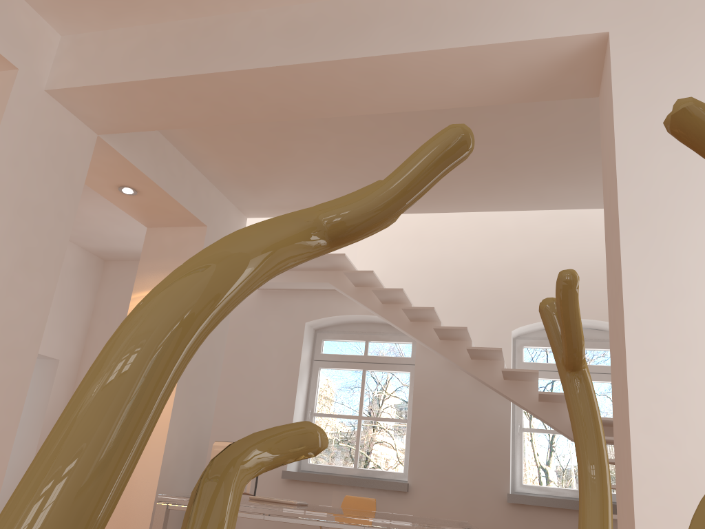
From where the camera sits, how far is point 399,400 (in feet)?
27.9

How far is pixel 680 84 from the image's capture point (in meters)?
2.59

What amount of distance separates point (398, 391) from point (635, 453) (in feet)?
21.4

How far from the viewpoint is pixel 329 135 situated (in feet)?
15.1

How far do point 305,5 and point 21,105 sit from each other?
1729 mm

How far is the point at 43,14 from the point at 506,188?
3561mm

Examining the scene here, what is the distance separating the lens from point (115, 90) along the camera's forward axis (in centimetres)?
360

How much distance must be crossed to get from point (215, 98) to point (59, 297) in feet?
15.9

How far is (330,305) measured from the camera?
7.00 meters

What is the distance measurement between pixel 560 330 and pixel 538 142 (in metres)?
4.43

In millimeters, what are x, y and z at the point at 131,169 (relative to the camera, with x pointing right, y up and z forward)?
(-1650, 708, 4566)

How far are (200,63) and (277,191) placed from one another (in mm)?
2245

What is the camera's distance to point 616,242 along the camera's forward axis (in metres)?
2.53

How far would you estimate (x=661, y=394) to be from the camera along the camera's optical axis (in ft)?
7.20

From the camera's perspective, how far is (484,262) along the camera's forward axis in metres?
6.68

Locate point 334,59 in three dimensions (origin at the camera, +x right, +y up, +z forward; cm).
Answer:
(-9, 105, 314)

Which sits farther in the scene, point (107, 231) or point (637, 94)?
point (107, 231)

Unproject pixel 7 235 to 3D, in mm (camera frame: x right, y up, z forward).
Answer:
(-1930, 160, 3413)

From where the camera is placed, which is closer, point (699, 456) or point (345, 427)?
point (699, 456)

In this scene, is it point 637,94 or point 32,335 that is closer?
point 637,94

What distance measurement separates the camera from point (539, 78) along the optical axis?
10.2ft

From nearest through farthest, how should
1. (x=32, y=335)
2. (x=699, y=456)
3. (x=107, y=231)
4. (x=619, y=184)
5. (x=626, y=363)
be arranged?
(x=699, y=456)
(x=626, y=363)
(x=619, y=184)
(x=32, y=335)
(x=107, y=231)

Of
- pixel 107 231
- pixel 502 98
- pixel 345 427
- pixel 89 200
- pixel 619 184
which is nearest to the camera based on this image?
pixel 619 184
